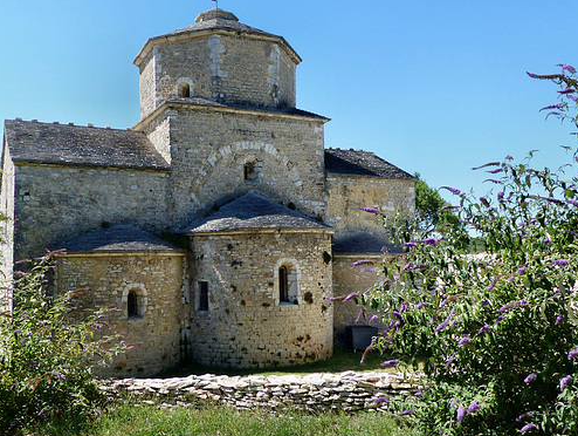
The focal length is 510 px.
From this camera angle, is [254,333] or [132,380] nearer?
[132,380]

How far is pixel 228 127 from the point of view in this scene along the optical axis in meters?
15.0

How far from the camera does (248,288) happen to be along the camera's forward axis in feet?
42.6

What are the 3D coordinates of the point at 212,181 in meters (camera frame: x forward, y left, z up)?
(14.82, 2.26, 1.09)

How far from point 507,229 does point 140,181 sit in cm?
1031

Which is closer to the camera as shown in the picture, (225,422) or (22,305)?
(225,422)

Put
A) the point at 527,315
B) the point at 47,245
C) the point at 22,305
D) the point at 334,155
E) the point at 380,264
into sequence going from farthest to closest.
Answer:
the point at 334,155
the point at 47,245
the point at 22,305
the point at 380,264
the point at 527,315

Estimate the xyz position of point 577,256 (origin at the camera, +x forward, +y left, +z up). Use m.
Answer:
(5.22, -2.84, -0.37)

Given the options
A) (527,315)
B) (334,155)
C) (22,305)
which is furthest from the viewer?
(334,155)

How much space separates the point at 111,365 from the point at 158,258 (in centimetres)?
276

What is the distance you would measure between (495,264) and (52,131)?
12.8 metres

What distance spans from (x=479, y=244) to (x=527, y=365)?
4.89ft

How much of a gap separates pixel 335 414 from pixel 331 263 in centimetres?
733

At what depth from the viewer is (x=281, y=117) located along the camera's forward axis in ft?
51.3

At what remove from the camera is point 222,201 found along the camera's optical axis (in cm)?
1493

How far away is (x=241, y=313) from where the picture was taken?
13.0m

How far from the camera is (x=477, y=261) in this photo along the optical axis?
6.15 metres

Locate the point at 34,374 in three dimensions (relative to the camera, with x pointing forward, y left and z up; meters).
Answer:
(7.47, 3.83, -2.35)

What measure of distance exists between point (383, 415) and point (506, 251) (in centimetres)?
295

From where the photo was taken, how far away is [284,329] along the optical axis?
13.1 metres

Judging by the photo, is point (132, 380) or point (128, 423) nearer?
point (128, 423)

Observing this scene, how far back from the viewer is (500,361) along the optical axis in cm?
597

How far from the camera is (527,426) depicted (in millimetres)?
5180
